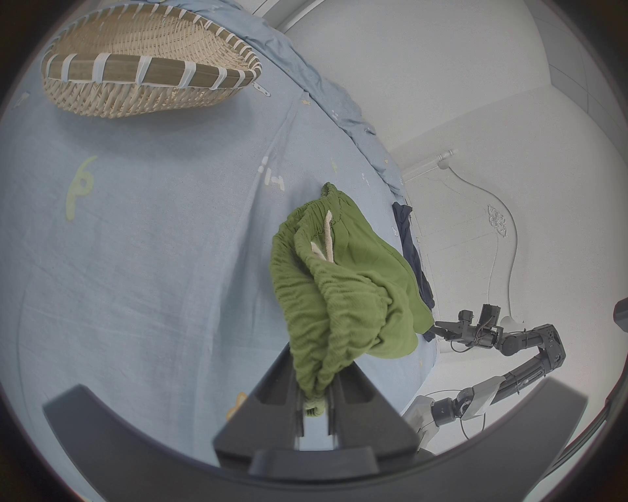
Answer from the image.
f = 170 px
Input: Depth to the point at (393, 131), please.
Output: approx. 141.8 centimeters
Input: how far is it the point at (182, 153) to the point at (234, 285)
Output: approx. 13.2 centimeters
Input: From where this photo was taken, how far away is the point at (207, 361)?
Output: approx. 9.4 centimeters
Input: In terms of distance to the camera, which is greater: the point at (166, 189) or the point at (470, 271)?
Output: the point at (470, 271)
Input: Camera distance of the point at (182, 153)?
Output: approx. 11.8 centimeters
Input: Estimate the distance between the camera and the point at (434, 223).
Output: approx. 100.3 centimeters
